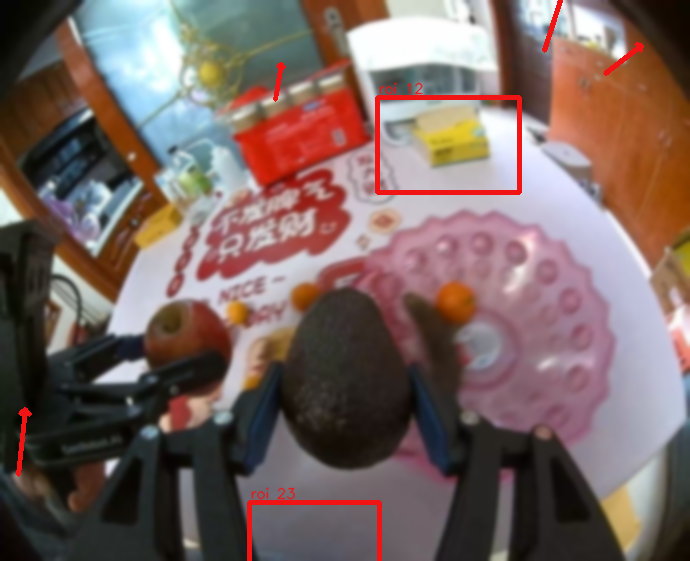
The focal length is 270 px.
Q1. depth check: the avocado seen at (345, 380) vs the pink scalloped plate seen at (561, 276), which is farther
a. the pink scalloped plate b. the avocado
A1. a. the pink scalloped plate

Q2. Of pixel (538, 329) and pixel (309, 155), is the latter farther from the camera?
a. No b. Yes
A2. b. Yes

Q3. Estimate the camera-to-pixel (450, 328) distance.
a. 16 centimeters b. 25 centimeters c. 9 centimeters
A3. b. 25 centimeters

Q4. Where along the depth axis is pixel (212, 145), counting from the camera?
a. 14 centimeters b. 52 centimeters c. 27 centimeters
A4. b. 52 centimeters

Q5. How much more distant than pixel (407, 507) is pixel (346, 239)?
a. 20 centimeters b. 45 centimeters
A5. a. 20 centimeters

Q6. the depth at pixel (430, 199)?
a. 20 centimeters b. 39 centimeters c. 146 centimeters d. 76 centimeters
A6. b. 39 centimeters

